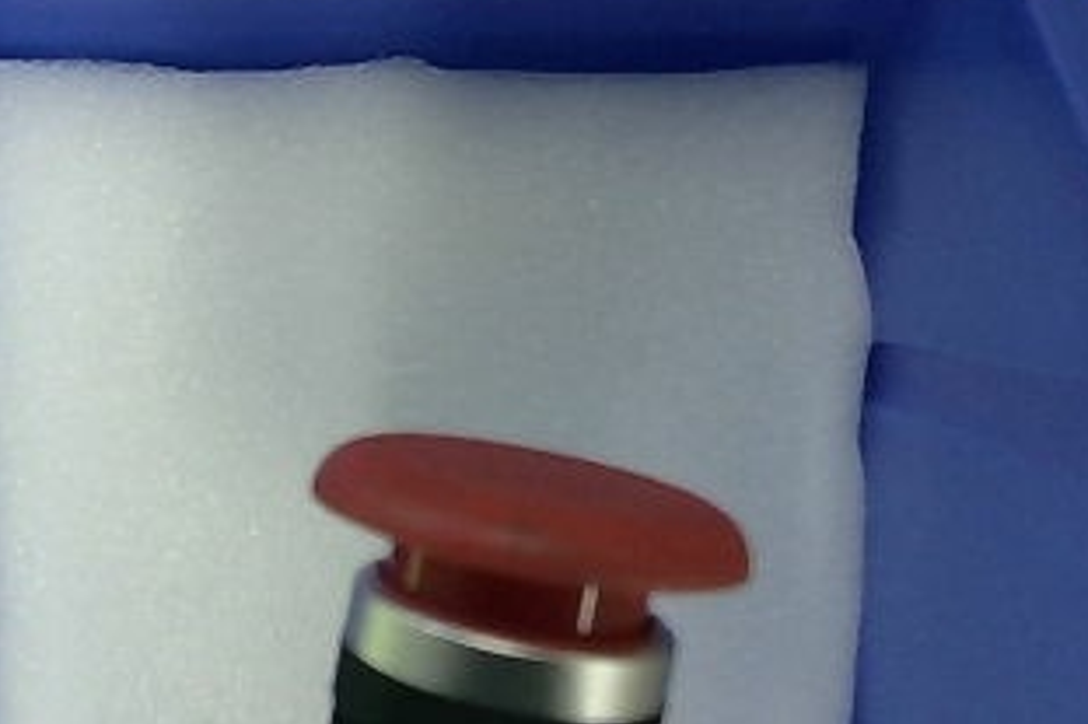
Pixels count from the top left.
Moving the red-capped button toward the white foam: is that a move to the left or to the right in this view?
left
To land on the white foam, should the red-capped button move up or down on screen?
up
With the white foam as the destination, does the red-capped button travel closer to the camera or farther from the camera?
farther
